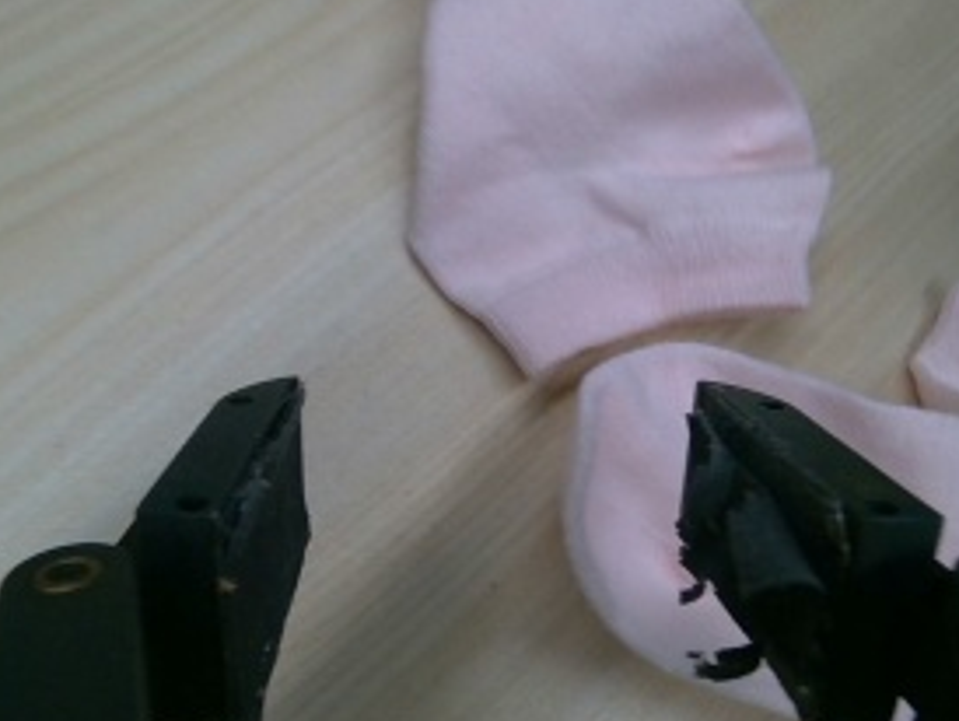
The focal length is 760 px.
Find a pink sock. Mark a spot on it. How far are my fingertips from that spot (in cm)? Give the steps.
Where the fingertips would meet: at (495, 449), depth ~ 11.4 cm
Pink sock: at (624, 180), depth ~ 16.1 cm
Forward = object depth - fingertip depth = 16.1 - 11.4 = 4.7 cm
Right of the fingertips ~ 3.1 cm
Down from the fingertips ~ -5.4 cm
Distance = sqrt(forward**2 + right**2 + down**2) = sqrt(4.7**2 + 3.1**2 + (-5.4)**2) = 7.8 cm
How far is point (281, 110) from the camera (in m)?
0.170
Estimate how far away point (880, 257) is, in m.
0.174
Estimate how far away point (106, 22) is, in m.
0.173
